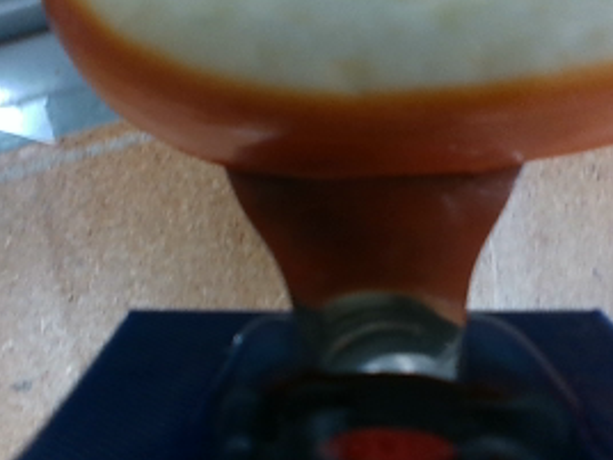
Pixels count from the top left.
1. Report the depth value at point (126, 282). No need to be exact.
approx. 9 in
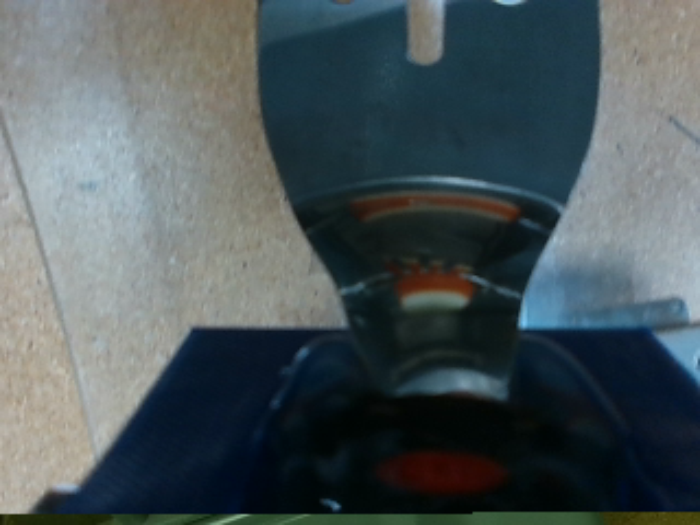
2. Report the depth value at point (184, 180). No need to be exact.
approx. 10 in
